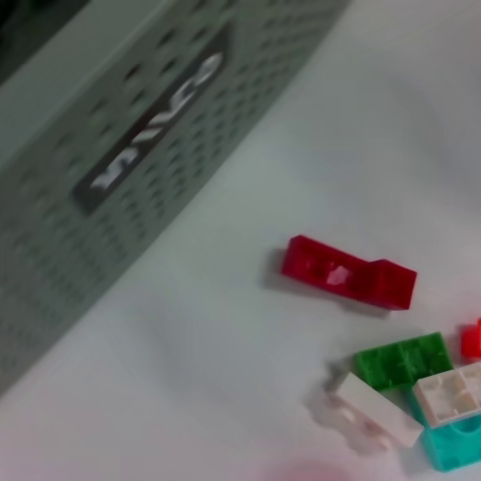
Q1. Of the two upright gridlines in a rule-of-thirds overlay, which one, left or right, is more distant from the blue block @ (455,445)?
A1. left

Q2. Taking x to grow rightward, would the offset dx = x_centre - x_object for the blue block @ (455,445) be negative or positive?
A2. negative

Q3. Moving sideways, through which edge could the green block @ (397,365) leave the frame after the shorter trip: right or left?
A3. right

